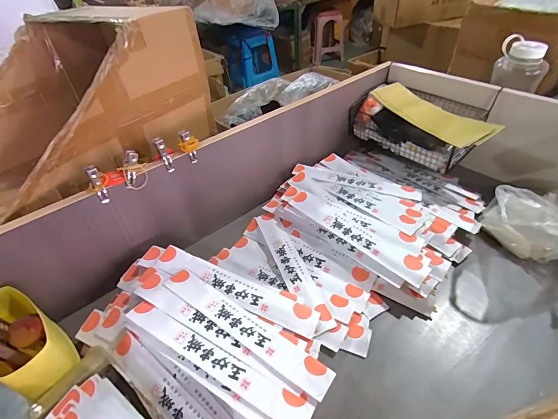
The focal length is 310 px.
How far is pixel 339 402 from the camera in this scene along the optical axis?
42.8cm

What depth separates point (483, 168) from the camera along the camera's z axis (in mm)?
766

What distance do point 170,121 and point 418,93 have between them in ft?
1.965

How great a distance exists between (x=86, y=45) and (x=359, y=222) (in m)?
0.772

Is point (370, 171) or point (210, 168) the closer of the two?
point (210, 168)

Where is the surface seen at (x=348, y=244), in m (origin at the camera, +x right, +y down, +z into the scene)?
(0.125, 0.063, 0.569)

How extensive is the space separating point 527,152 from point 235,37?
2440mm

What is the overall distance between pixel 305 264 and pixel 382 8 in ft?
5.909

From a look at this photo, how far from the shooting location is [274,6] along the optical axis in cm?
245.5

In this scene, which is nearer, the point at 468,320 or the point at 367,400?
the point at 367,400

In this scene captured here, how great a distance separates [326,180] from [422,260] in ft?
0.872

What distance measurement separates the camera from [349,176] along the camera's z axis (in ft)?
2.335

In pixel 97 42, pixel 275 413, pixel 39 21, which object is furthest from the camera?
pixel 97 42

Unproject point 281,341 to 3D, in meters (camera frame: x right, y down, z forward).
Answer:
(0.004, 0.182, 0.432)

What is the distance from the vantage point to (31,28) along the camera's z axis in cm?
70.0

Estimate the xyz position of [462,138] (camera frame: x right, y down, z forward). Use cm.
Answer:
(36.8, -14.2, 62.9)

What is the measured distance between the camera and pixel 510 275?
567 mm

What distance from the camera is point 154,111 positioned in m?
0.624

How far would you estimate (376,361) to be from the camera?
465mm

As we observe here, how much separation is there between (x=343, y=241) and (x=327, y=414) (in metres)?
0.272

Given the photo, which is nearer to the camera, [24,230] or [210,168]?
[24,230]

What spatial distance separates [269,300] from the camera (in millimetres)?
504

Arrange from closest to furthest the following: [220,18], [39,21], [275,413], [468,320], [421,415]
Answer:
[275,413] → [421,415] → [468,320] → [39,21] → [220,18]
